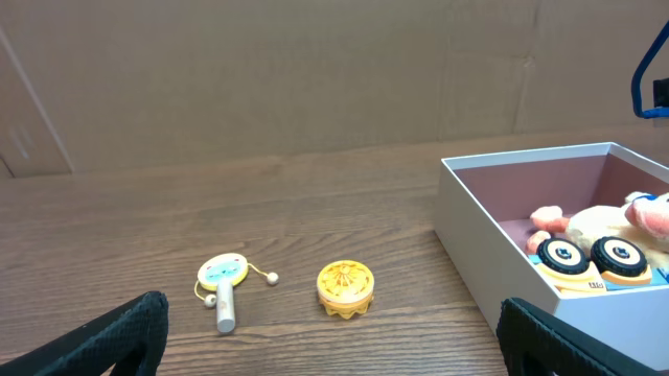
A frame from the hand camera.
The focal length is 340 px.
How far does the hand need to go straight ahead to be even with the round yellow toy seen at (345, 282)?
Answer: Estimated 16.6 cm.
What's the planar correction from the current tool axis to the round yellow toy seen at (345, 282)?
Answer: Go 1.0 cm to the right and 13.7 cm down.
